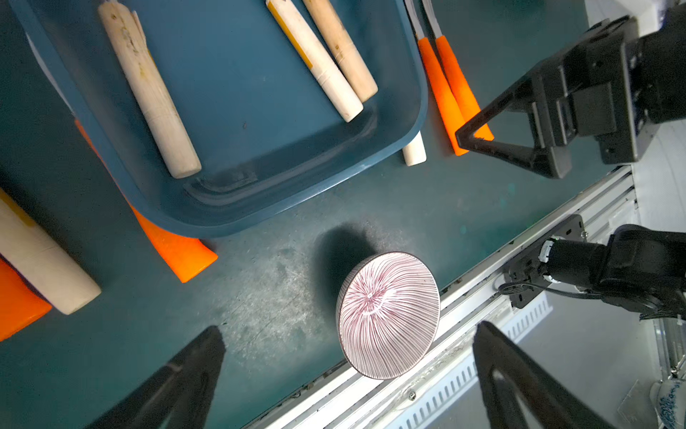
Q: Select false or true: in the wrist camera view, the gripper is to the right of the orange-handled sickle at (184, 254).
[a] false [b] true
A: [b] true
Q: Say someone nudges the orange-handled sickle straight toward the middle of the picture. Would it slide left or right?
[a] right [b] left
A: [a] right
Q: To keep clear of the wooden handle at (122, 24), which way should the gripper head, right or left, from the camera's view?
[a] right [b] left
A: [a] right
